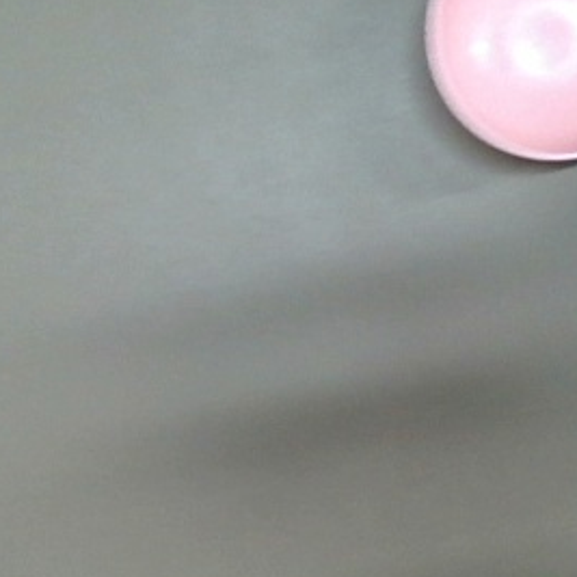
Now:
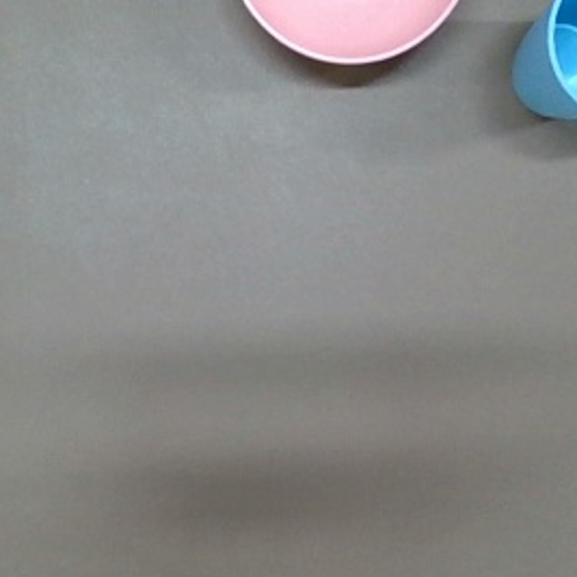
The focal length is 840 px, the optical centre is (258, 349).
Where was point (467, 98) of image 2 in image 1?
out of view
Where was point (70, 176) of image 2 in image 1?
[297, 312]
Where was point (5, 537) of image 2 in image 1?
out of view
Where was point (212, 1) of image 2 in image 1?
[414, 113]
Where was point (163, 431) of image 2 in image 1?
[428, 544]
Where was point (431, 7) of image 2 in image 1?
out of view
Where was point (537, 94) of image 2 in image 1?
out of view
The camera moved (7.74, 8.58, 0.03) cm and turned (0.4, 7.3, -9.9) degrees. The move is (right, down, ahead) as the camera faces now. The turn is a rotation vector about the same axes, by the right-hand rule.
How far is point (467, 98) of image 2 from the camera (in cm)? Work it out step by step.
Match in image 1: out of view, so can't triangulate
Depth by eye ~ 50.5 cm
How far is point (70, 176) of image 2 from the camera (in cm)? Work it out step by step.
Match in image 1: (297, 312)
Lens distortion: small
Corrected for the turn = (297, 312) rotated by (-0.4, -7.3, 9.9) degrees = (196, 316)
Parallax in y = 316 - 176 = 140 px
Pixels from centre = 316 - 349 = -33 px
Depth = (focal length * move down - pixels from centre * move ahead) / parallax = (840 * 8.58 - (-33) * 0.03) / 140 = (7207.2 - (-0.99)) / 140 = 7208.19 / 140 = 51.5 cm
